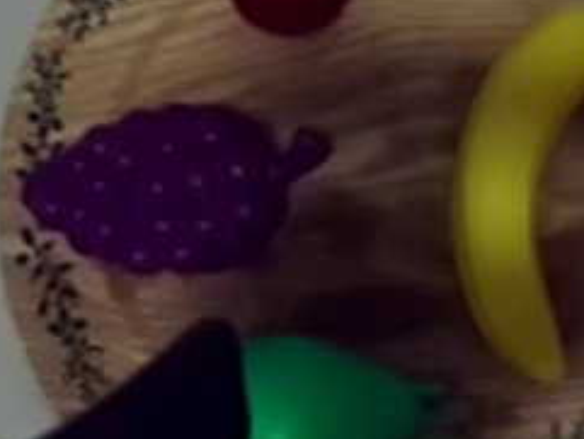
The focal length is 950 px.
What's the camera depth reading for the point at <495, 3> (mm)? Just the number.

358

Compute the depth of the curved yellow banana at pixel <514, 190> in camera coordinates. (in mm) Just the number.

320

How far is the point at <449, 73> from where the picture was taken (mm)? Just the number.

361

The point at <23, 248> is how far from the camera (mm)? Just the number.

388

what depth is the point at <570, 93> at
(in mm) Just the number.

321

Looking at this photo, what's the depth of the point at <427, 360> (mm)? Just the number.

358

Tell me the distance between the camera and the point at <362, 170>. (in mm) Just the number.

368

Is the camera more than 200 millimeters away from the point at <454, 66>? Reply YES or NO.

YES

